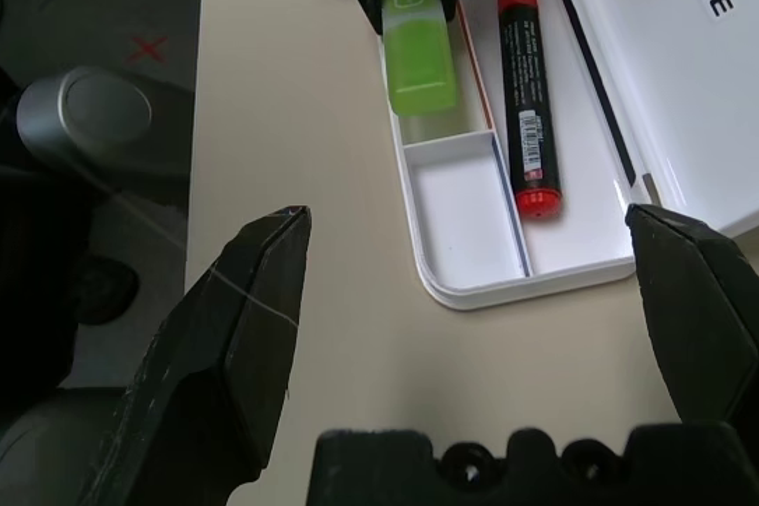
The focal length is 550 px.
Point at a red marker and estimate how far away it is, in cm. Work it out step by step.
Pixel: (529, 120)
Opposite edges: (505, 91), (547, 85)
Span in the image = sqrt((547 - 505)^2 + (91 - 85)^2) = 42 px
True span ≈ 1.7 cm
Depth = focal length * true span / span in the image = 550 * 1.7 / 42 = 22.3 cm
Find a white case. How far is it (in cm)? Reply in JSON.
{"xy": [747, 109], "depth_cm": 17.4}
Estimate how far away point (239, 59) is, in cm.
24.9
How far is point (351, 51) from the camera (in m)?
0.247
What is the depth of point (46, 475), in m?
0.297
